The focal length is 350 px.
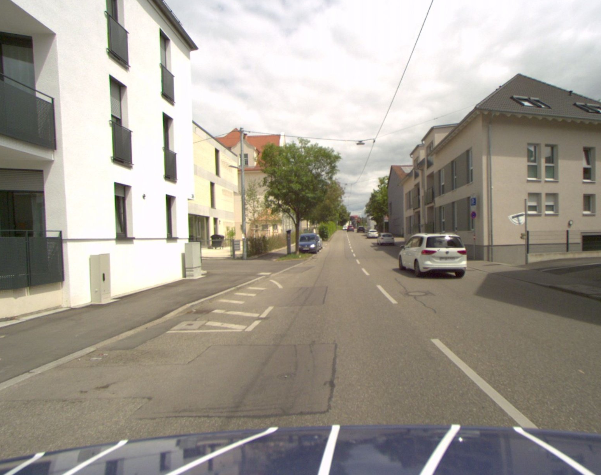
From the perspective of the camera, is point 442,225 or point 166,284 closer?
point 166,284

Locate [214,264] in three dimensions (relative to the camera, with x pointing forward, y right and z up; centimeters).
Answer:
(2186, -500, -168)

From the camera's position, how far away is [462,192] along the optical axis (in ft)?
73.0

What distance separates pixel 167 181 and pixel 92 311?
240 inches

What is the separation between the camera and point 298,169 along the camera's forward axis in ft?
75.1

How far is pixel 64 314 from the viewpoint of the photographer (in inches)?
340

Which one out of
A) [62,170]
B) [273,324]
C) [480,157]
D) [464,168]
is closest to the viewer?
[273,324]

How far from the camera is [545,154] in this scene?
1941cm

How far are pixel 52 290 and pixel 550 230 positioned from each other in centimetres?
2318

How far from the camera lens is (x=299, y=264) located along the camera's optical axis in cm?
2073

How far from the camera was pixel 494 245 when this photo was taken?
18.8 m

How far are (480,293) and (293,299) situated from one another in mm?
5344

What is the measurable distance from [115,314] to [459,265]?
9.89m

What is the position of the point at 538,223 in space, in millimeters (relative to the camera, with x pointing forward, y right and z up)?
(19369, 14003, 801)

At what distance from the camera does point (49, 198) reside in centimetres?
863

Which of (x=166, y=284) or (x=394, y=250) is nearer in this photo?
(x=166, y=284)

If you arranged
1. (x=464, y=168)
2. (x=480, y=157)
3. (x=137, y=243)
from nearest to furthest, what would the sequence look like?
(x=137, y=243), (x=480, y=157), (x=464, y=168)

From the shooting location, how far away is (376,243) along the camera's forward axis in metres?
43.7

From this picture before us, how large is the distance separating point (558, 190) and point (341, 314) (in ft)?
62.9

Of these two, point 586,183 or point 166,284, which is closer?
point 166,284

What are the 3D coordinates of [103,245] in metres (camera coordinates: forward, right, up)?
(9.96, -5.10, -0.22)

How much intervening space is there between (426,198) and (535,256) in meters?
17.1

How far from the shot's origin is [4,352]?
598 cm
